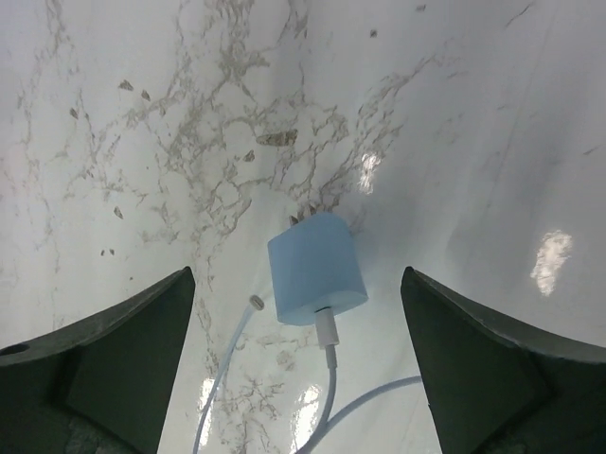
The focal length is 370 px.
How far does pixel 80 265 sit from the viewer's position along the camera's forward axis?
1.022 feet

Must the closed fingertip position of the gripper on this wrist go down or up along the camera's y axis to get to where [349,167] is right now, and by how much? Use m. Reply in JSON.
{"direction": "up", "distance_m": 0.052}

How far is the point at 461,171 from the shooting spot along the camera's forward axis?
0.551 feet

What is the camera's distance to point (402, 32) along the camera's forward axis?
0.555 ft

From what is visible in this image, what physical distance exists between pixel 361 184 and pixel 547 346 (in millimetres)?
127

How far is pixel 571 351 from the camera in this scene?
7.0 cm

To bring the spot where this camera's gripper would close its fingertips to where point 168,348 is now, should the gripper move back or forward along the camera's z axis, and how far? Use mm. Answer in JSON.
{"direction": "back", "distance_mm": 27}

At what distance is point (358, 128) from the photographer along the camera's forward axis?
186mm

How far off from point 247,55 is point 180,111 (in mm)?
59

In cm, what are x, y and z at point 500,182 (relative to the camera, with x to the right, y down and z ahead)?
(8.7, -2.0, 16.1)

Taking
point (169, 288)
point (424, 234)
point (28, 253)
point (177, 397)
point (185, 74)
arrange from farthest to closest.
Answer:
point (28, 253), point (177, 397), point (185, 74), point (424, 234), point (169, 288)

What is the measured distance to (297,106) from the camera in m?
0.20

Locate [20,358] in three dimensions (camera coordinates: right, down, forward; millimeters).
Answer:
(-52, 24, 67)

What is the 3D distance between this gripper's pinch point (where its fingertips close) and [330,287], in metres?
0.03

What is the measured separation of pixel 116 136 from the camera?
0.27 m

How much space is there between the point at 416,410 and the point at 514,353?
0.15 m

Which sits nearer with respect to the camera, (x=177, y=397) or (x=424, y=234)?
(x=424, y=234)

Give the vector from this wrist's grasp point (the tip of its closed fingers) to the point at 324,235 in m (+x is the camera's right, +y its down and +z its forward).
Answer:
(0.013, -0.017, 0.030)

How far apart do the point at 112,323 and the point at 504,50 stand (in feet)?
0.57

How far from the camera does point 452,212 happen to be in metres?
0.17

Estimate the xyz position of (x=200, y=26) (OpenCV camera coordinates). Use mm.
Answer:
(-60, -120, 218)

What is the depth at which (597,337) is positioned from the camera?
15.5 cm

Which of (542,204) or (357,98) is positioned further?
(357,98)

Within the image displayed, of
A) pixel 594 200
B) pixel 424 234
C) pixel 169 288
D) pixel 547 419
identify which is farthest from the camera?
pixel 424 234

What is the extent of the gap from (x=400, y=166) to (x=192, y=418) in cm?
23.9

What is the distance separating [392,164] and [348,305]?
0.07 meters
